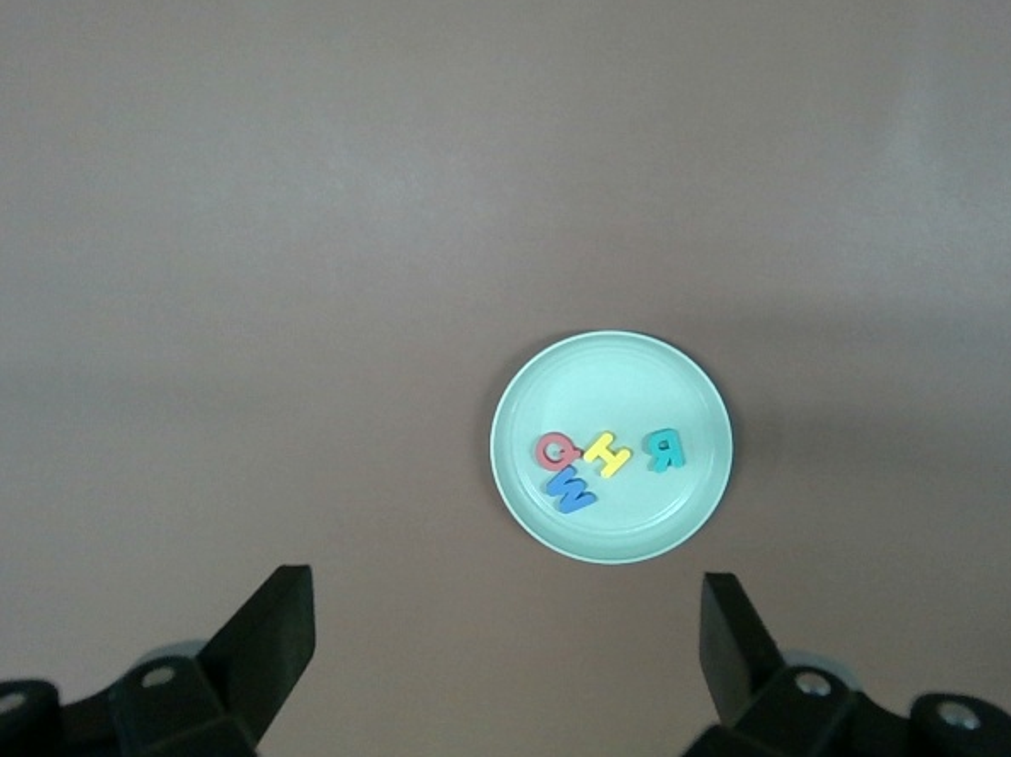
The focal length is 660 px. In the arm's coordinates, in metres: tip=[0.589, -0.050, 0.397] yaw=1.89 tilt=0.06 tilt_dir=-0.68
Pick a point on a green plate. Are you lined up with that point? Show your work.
Green plate: at (622, 383)
Where the gripper would land: (560, 374)
Offset right in the image ≈ 0.052 m
Offset up in the image ≈ -0.009 m
Image right, in the arm's axes = (cos(yaw), sin(yaw)) = (cos(1.89), sin(1.89)) = (-0.314, 0.949)
Image up, in the arm's axes = (-sin(yaw), cos(yaw)) = (-0.949, -0.314)
Move = offset right · image right + offset up · image up = 0.052 · (-0.314, 0.949) + (-0.009) · (-0.949, -0.314) = (-0.008, 0.052) m
Target = tip + move = (0.589, -0.050) + (-0.008, 0.052) = (0.581, 0.002) m
Length of the move = √((-0.008)² + 0.052²) = 0.053 m
Lined up (within 0.02 m)? 0.053 ≥ 0.02, so no
